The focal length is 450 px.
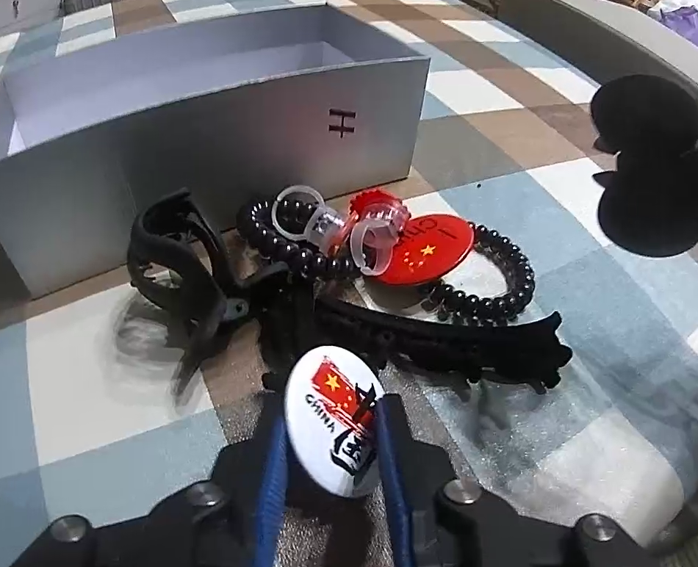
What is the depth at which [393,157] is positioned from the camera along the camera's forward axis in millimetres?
201

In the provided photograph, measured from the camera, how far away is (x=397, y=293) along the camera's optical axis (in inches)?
6.70

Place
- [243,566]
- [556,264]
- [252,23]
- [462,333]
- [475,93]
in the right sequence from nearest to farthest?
[243,566], [462,333], [556,264], [252,23], [475,93]

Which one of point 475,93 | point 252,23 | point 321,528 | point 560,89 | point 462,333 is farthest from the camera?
point 560,89

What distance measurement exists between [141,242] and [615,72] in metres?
0.486

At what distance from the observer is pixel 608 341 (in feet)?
0.536

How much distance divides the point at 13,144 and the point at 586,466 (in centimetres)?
27.4

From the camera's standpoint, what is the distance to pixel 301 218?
0.514ft

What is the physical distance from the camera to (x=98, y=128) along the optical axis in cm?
12.7

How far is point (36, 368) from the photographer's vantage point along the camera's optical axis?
0.438ft

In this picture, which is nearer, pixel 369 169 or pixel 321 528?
pixel 321 528

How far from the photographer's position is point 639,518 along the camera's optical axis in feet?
0.376

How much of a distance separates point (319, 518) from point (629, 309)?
0.158 meters

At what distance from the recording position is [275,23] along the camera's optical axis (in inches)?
8.49

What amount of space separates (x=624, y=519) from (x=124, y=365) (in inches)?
7.01

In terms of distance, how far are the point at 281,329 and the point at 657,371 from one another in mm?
153

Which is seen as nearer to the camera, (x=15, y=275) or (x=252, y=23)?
(x=15, y=275)

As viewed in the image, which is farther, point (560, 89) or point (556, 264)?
point (560, 89)

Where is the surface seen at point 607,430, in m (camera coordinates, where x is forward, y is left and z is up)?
(0.137, -0.093, -0.052)

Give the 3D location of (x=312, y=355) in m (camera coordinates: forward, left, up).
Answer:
(0.122, 0.010, -0.020)

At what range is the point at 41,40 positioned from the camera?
36.7 cm

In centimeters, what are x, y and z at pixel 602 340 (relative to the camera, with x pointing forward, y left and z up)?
(16.4, -10.4, -2.2)

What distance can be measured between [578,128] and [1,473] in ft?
1.231
